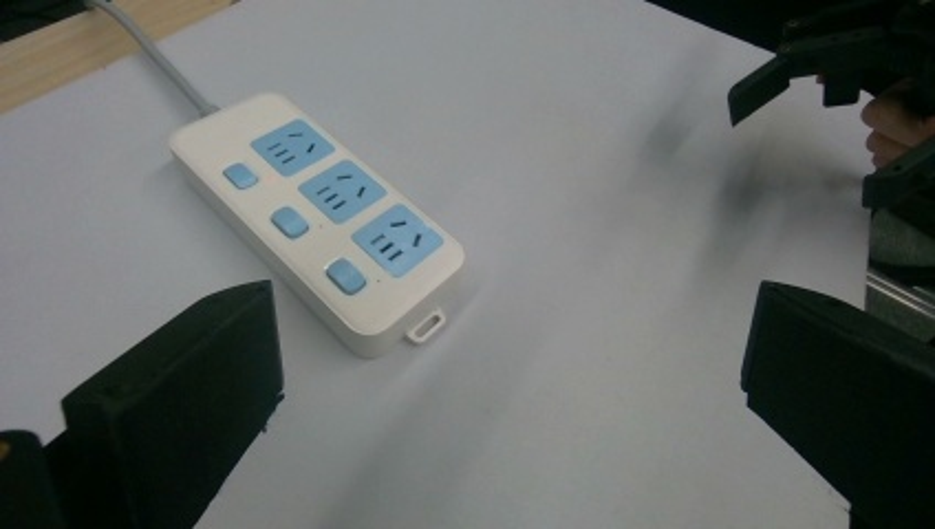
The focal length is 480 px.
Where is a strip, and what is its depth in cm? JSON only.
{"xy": [320, 217], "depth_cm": 23.8}
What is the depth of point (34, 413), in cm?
19.7
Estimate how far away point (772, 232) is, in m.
0.322
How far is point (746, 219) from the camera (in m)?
0.325
